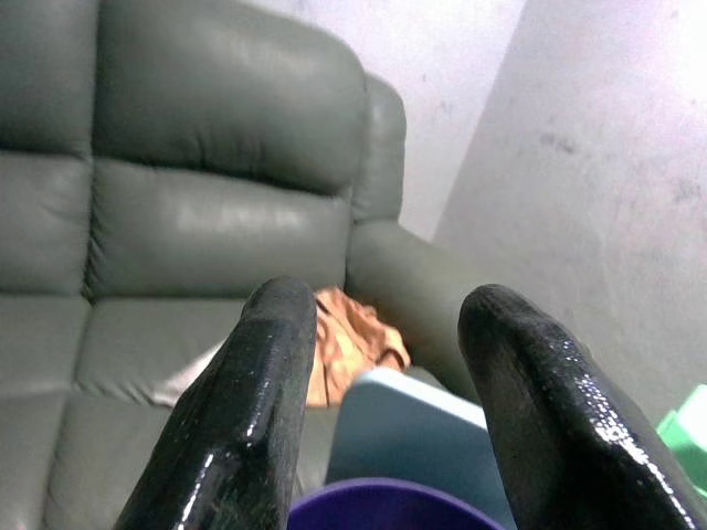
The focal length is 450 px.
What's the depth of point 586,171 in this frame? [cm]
approx. 113.5 cm
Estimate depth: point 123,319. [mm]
approx. 769 mm
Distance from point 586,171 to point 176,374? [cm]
approx. 105.0 cm
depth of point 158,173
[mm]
approx. 853 mm
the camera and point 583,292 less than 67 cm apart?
no
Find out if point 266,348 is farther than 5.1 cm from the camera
yes
